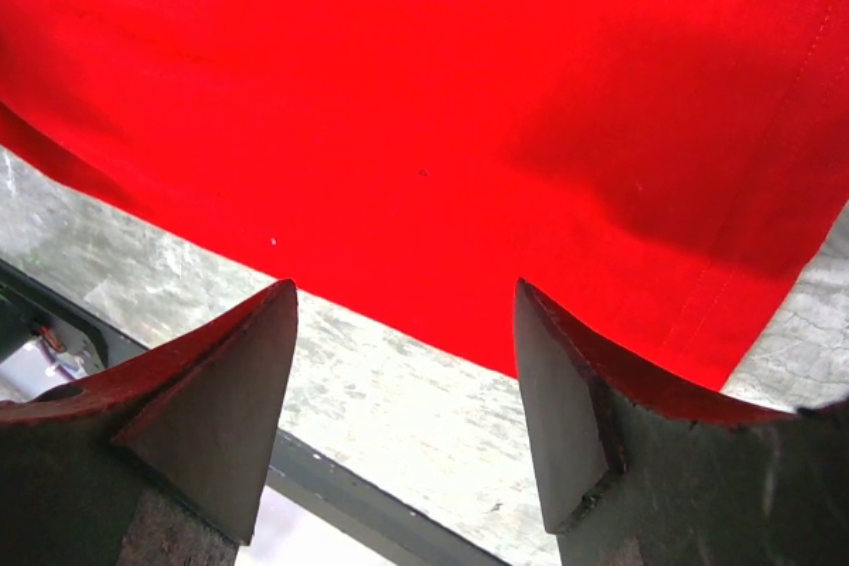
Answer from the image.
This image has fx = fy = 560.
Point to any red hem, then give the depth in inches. (763, 156), 5.4 inches
